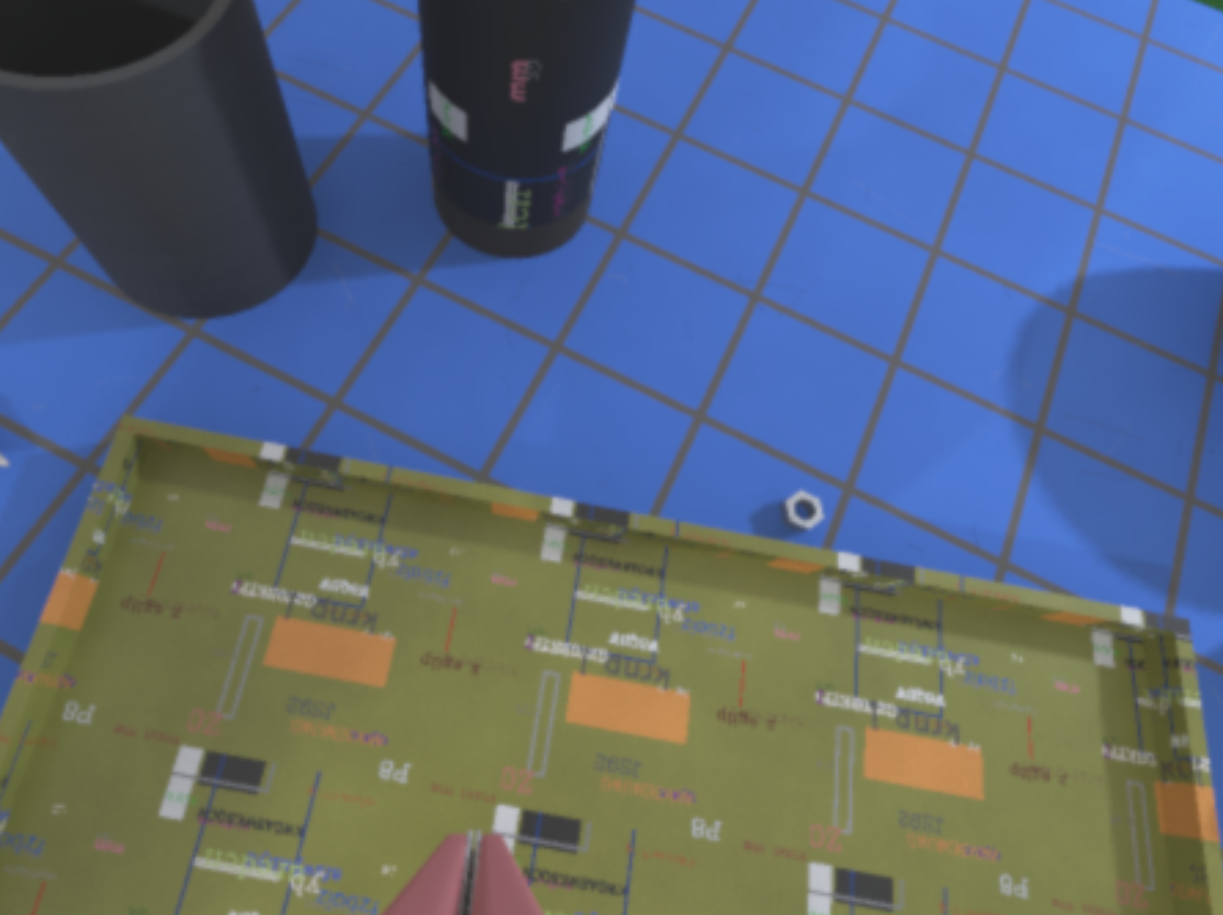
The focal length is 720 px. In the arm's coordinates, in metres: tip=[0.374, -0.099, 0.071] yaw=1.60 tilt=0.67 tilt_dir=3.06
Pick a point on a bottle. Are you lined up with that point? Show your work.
Bottle: at (520, 86)
Where the gripper would land, going straight down: (475, 812)
Error right in the picture ≈ 0.007 m
Error up in the picture ≈ 0.158 m
Picture right, in the arm's axes = (cos(yaw), sin(yaw)) = (cos(1.60), sin(1.60)) = (-0.029, 1.000)
Picture up, in the arm's axes = (-sin(yaw), cos(yaw)) = (-1.000, -0.029)
Move = error right · picture right + error up · picture up = 0.007 · (-0.029, 1.000) + 0.158 · (-1.000, -0.029) = (-0.158, 0.002) m
Goal = tip + move = (0.374, -0.099) + (-0.158, 0.002) = (0.216, -0.097) m
Distance to move = √((-0.158)² + 0.002²) = 0.158 m
Lined up (within 0.02 m)? 0.158 ≥ 0.02, so no
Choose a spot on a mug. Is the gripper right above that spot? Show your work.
Mug: at (141, 136)
Where the gripper would land, going straight down: (475, 812)
Error right in the picture ≈ -0.072 m
Error up in the picture ≈ 0.135 m
Picture right, in the arm's axes = (cos(yaw), sin(yaw)) = (cos(1.60), sin(1.60)) = (-0.029, 1.000)
Picture up, in the arm's axes = (-sin(yaw), cos(yaw)) = (-1.000, -0.029)
Move = error right · picture right + error up · picture up = -0.072 · (-0.029, 1.000) + 0.135 · (-1.000, -0.029) = (-0.133, -0.076) m
Goal = tip + move = (0.374, -0.099) + (-0.133, -0.076) = (0.241, -0.175) m
Distance to move = √((-0.133)² + (-0.076)²) = 0.153 m
Lined up (within 0.02 m)? 0.153 ≥ 0.02, so no
